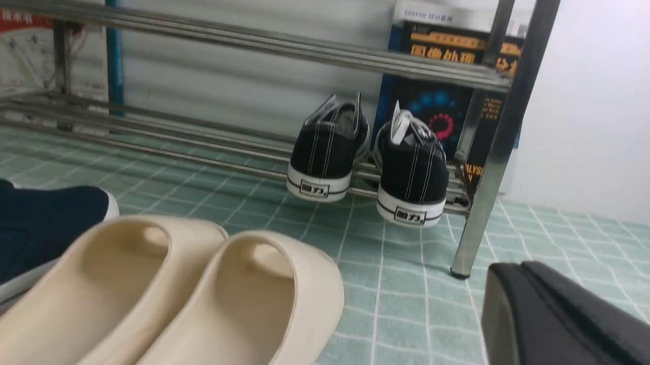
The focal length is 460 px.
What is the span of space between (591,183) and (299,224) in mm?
463

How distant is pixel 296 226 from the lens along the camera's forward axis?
22.52 inches

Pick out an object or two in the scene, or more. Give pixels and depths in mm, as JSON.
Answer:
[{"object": "dark printed box", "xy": [442, 107], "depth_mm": 679}]

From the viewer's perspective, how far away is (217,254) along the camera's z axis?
1.180ft

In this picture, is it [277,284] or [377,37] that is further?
[377,37]

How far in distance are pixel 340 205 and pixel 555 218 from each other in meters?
0.323

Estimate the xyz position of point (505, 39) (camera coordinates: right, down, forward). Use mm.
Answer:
(244, -199, 627)

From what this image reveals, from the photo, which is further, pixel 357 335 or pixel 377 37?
pixel 377 37

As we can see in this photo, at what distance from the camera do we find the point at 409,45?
68.0cm

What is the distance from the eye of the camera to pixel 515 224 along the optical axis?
0.647 m

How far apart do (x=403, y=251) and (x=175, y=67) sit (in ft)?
1.722

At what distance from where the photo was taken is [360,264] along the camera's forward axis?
0.506m

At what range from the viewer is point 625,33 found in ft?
2.115

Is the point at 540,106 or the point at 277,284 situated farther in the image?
the point at 540,106

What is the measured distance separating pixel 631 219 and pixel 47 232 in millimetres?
780

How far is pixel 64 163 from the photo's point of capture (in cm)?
68.8

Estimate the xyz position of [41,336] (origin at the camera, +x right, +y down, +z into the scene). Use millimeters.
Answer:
(-199, 106, 324)

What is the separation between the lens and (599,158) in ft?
2.292
